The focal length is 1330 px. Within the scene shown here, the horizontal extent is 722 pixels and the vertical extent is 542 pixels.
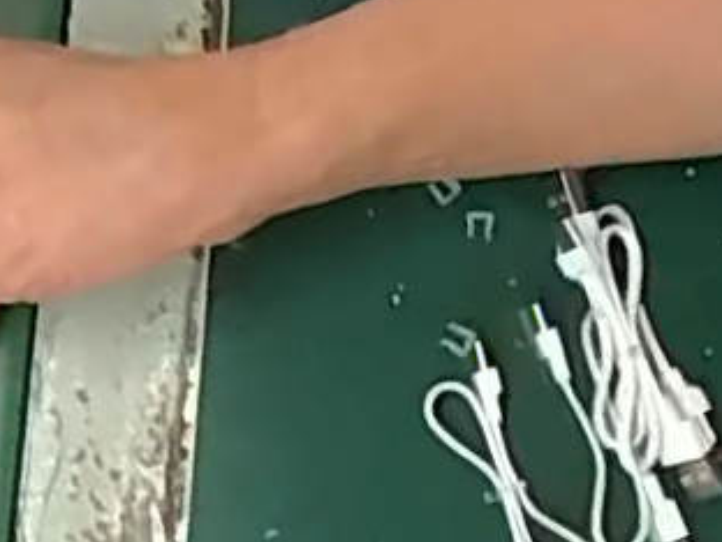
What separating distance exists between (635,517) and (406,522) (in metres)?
0.059

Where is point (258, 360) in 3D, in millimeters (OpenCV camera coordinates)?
(-27, 24, 355)

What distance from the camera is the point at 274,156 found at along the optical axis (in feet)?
0.969

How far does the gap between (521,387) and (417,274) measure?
1.62 inches

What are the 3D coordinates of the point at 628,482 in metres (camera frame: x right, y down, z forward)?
(0.068, 0.054, 0.338)

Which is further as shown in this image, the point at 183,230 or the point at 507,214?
the point at 507,214

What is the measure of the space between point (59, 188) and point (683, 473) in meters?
0.175

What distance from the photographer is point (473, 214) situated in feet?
1.179

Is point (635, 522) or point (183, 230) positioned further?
point (635, 522)

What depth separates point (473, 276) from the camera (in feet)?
1.175

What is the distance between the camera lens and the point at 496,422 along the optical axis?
0.344 metres

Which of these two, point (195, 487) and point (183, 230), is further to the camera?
point (195, 487)

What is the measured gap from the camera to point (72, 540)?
0.349 meters

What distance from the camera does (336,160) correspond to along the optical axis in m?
0.303

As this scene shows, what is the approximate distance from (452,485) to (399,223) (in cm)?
7.1

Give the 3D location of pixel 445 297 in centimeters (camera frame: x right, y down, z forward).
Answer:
(2.3, 0.7, 35.8)

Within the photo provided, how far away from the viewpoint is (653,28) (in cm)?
31.2

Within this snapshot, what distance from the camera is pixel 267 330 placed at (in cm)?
35.7

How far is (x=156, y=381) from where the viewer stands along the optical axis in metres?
0.355

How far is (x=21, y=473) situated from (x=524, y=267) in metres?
0.142

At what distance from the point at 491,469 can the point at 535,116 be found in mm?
92
